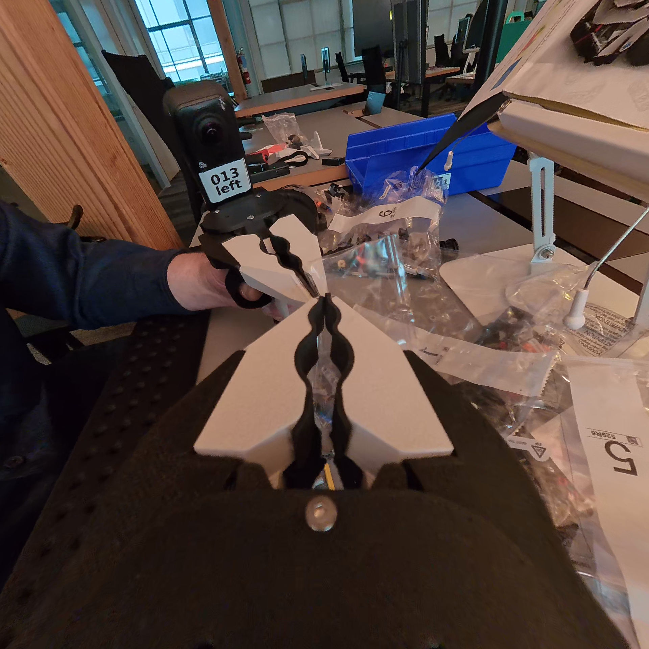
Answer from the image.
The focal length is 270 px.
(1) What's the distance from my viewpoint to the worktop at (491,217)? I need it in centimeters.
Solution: 46.7 cm from the camera.
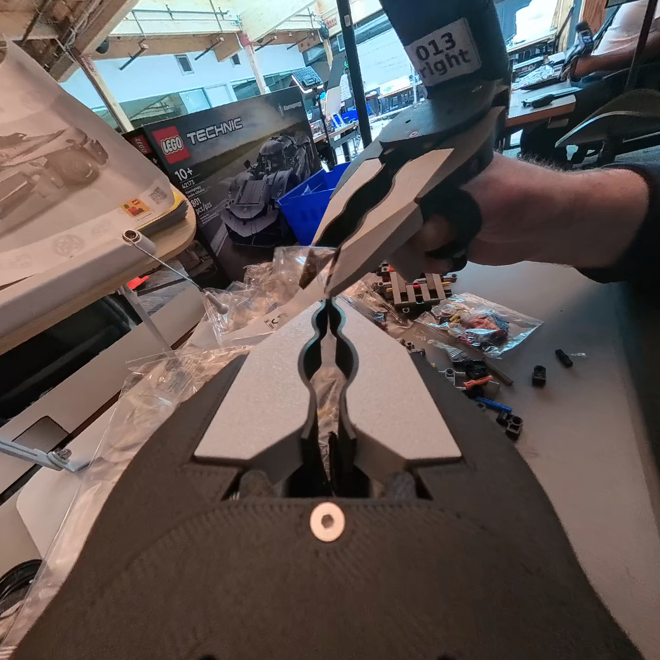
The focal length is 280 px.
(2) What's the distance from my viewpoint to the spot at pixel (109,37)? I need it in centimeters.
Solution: 484.0 cm from the camera.
